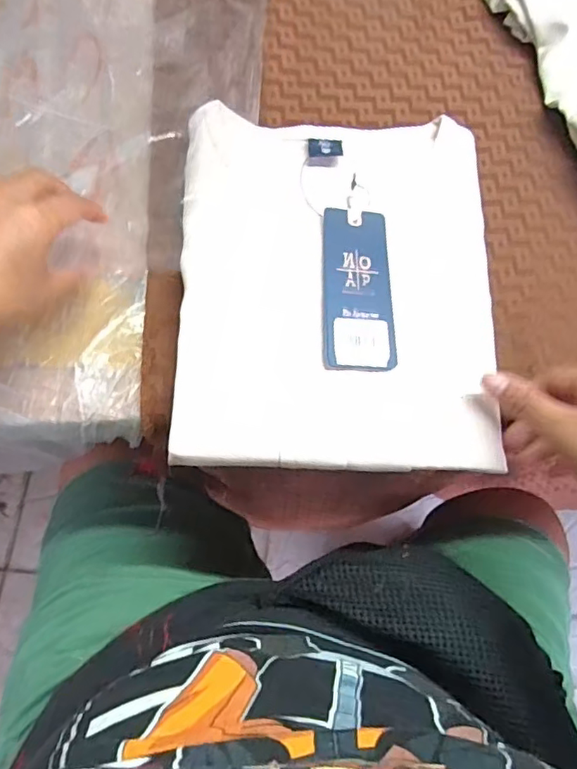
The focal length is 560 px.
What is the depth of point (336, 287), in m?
0.37
